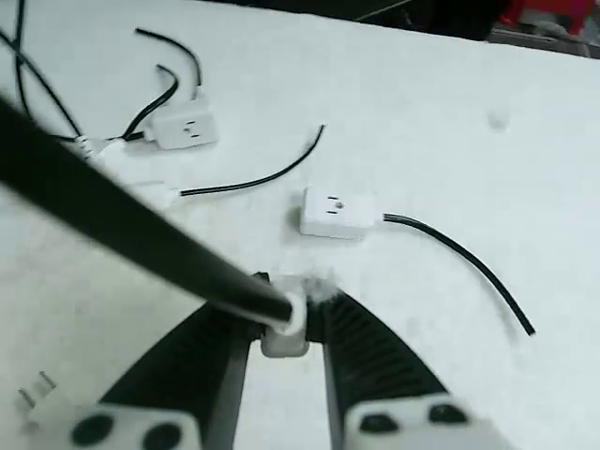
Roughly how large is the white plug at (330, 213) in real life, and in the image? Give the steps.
Physical size ≈ 5.0 cm
Edge pixels: (301, 210), (375, 219)
Apparent size = √((375 - 301)² + (219 - 210)²) = 75 px
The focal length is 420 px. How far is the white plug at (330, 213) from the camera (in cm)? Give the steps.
Distance from the camera = focal length · physical size / apparent size = 420 · 5.0 / 75 = 28.0 cm
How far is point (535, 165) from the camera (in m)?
0.340
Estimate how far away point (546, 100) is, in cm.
38.5
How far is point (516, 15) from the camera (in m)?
1.620
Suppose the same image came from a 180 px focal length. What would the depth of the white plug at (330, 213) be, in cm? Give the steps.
Distance from the camera = focal length · physical size / apparent size = 180 · 5.0 / 75 = 12.0 cm
